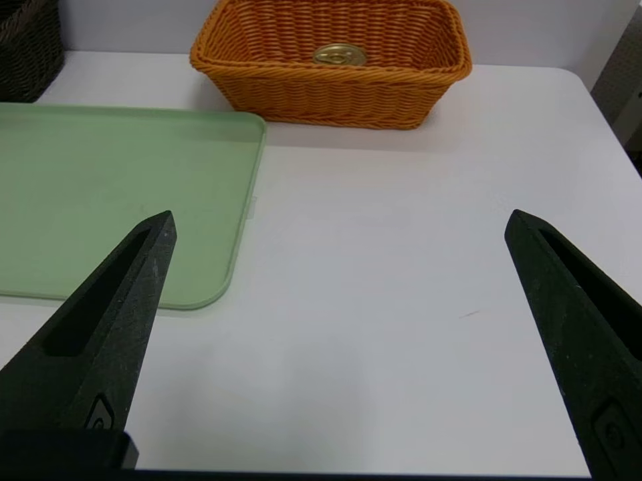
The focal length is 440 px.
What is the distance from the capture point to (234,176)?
17.71 inches

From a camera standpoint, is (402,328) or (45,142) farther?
(45,142)

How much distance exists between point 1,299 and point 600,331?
419mm

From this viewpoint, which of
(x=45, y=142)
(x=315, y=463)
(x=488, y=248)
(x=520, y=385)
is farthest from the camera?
(x=45, y=142)

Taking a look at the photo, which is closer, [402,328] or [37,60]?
[402,328]

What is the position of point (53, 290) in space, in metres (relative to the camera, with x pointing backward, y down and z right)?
(-0.355, 0.042, -0.227)

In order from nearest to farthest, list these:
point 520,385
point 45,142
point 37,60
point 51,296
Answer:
point 520,385 < point 51,296 < point 45,142 < point 37,60

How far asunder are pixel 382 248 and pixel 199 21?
16.91 inches

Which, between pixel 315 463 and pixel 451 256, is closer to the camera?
pixel 315 463

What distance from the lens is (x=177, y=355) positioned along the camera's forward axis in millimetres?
322

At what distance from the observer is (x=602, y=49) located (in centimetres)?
58.8

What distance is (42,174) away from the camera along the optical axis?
0.446 metres

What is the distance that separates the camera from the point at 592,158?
47.9 cm

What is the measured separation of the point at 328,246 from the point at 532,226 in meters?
0.287

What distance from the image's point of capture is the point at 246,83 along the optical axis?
455 mm

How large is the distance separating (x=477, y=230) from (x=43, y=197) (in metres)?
0.427

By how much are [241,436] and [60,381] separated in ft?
0.804

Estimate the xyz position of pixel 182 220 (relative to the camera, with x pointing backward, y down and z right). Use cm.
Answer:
(-40.8, -1.9, -13.2)

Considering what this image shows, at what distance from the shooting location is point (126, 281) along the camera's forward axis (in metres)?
0.089

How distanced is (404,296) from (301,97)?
0.816 feet

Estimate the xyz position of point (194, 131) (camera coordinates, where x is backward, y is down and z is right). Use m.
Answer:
(-0.498, -0.127, -0.147)

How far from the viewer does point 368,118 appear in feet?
1.618

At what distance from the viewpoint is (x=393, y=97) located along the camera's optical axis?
456 mm
